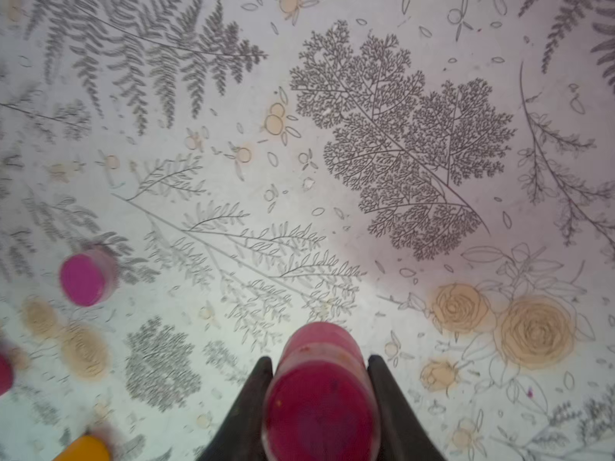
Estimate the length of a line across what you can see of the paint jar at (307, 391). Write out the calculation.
Real span ≈ 2.8 cm
Opposite edges: (267, 391), (373, 391)
Apparent span = 373 - 267 = 106 px
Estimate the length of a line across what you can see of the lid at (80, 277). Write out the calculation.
Real span ≈ 3.2 cm
Opposite edges: (68, 258), (96, 303)
Apparent span = √((96 - 68)² + (303 - 258)²) = 53 px
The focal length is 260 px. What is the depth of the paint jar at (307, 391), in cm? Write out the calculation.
Depth = focal length · real span / apparent span = 260 · 2.8 / 106 = 6.9 cm
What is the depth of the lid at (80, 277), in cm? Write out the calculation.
Depth = focal length · real span / apparent span = 260 · 3.2 / 53 = 15.7 cm
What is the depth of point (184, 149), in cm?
15.6
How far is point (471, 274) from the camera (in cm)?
14.1
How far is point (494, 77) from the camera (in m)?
0.130
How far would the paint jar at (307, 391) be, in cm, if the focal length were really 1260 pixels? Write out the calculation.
Depth = focal length · real span / apparent span = 1260 · 2.8 / 106 = 33.3 cm
